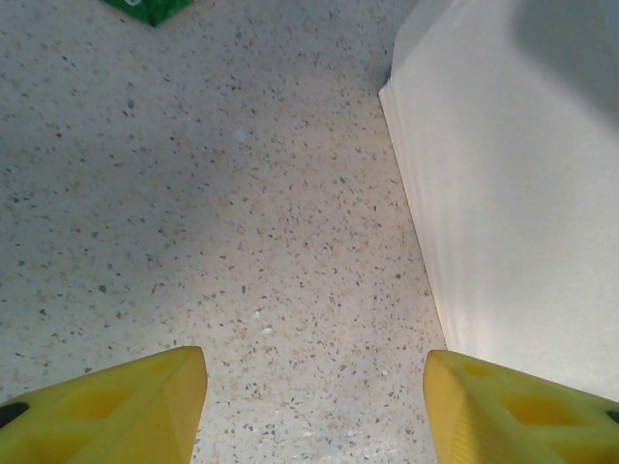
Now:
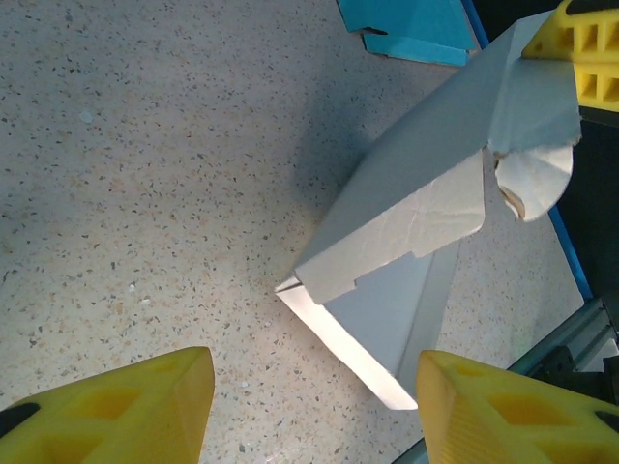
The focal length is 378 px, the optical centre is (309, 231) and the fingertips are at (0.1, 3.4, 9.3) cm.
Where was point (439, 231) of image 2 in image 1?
out of view
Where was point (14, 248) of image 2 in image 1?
[163, 263]
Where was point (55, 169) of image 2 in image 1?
[206, 188]
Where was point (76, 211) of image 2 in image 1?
[219, 231]
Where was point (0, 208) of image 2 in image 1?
[158, 223]
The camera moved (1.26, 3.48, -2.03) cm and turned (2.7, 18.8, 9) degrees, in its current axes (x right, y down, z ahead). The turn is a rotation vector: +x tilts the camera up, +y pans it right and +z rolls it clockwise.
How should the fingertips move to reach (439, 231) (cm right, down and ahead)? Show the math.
In image 1: out of view, so can't triangulate
Depth ≈ 17.1 cm
Right of the camera = (x − centre x) × depth ÷ focal length = (439 − 309) × 17.1 ÷ 378 = 5.9 cm
Down from the camera = (y − centre y) × depth ÷ focal length = (231 − 231) × 17.1 ÷ 378 = 0.0 cm
Offset = (right, down, depth) − fingertips = (5.9, 0.0, 17.1) − (0.1, 3.4, 9.3) = (5.8, -3.4, 7.8) cm
Between the fingers? no
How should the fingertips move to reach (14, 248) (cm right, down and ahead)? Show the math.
In image 1: (163, 263)
Lens distortion: small
Without the rotation = (163, 263) rotated by (-2.7, -18.8, -9) degrees = (2, 329)
Disparity in y = 329 − 248 = 81 px
Pixels from centre = 329 − 231 = 98 px
Depth = (focal length × move down − pixels from centre × move ahead) ÷ disparity = (378 × 3.48 − 98 × (-2.03)) ÷ 81 = (1315.44 − (-198.94)) ÷ 81 = 1514.38 ÷ 81 = 18.7 cm
Right of the camera ≈ -14.8 cm
Down from the camera ≈ 0.9 cm
Offset = (right, down, depth) − fingertips = (-14.8, 0.9, 18.7) − (0.1, 3.4, 9.3) = (-14.9, -2.5, 9.4) cm
Between the fingers? no
